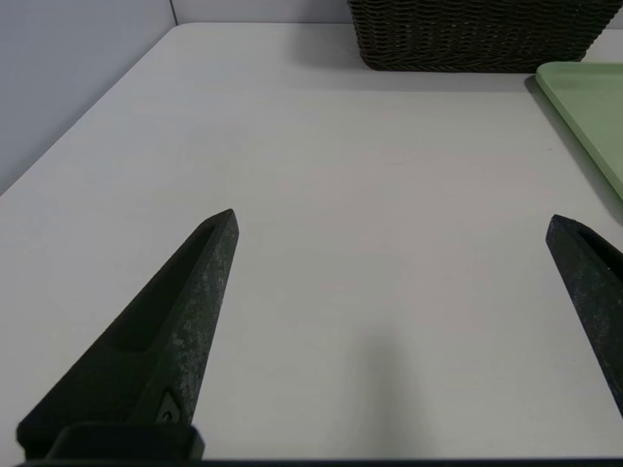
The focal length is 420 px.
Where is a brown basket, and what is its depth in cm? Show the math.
Pixel: (503, 36)
Opposite edges: (357, 36), (597, 36)
Size in the image = 597 − 357 = 240 px
Real size ≈ 23.8 cm
Distance from the camera = focal length × real size / size in the image = 420 × 23.8 / 240 = 41.6 cm
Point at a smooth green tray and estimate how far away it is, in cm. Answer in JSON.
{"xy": [609, 96], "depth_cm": 39.8}
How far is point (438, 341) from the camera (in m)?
0.204
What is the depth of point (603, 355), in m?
0.096
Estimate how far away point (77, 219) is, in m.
0.270
